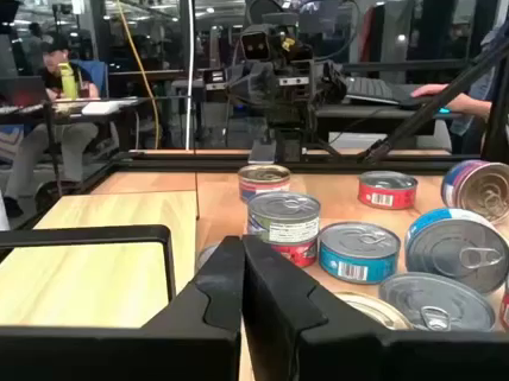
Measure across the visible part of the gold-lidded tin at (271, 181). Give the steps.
Physical size ~ 8.0 cm
Edges: (239, 184), (290, 180)
Apparent size = sqrt((290 - 239)**2 + (184 - 180)**2) = 51 px
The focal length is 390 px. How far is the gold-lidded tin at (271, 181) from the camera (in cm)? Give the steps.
Depth = focal length * physical size / apparent size = 390 * 8.0 / 51 = 61.2 cm
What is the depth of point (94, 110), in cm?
194.8
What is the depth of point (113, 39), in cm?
304.8
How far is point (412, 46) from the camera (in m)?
2.76
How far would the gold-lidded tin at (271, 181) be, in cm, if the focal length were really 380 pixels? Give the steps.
Depth = focal length * physical size / apparent size = 380 * 8.0 / 51 = 59.6 cm
